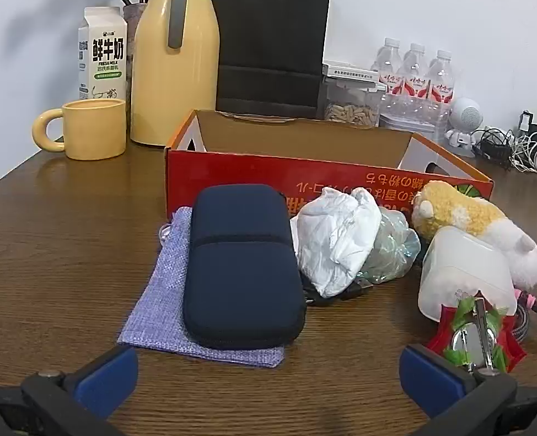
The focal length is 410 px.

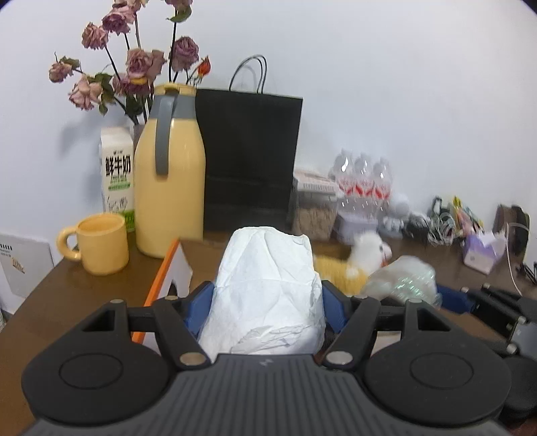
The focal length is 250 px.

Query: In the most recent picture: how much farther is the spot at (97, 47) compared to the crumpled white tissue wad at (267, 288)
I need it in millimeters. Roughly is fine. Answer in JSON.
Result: {"value_mm": 205}
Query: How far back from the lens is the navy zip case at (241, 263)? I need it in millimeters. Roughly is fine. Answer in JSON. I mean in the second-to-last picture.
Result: {"value_mm": 256}
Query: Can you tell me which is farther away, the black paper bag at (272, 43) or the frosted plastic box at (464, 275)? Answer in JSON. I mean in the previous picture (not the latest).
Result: {"value": "black paper bag"}
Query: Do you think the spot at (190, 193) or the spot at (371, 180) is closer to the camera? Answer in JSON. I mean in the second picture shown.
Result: {"value": "spot at (190, 193)"}
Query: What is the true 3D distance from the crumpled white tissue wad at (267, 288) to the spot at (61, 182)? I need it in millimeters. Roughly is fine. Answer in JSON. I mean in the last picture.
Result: {"value_mm": 814}
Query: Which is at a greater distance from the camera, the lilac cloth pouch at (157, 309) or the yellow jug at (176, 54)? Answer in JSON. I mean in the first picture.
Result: {"value": "yellow jug"}
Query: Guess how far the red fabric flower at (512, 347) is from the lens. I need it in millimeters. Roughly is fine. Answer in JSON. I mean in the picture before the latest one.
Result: {"value_mm": 203}
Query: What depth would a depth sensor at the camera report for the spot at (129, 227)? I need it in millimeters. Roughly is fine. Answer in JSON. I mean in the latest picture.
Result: {"value_mm": 513}
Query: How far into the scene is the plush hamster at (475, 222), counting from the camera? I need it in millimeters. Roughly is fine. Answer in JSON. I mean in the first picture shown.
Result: {"value_mm": 333}
